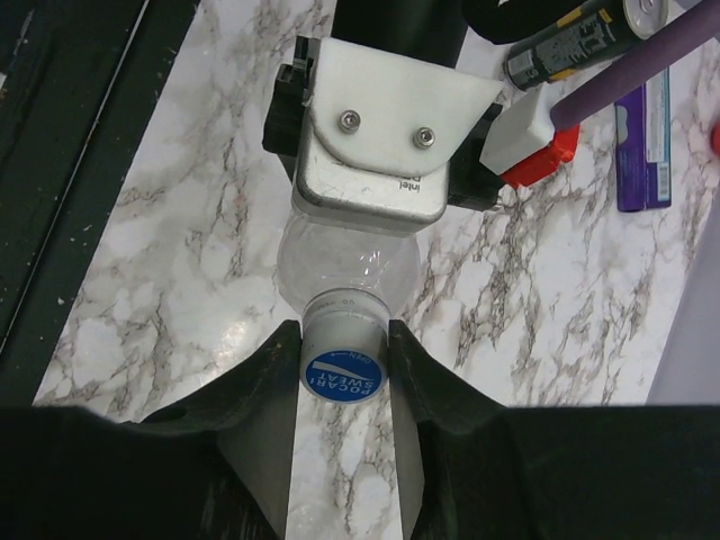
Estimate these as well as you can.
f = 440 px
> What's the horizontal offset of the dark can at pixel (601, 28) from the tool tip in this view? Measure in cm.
21.4 centimeters to the right
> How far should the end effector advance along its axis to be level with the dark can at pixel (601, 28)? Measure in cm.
32.0 centimeters
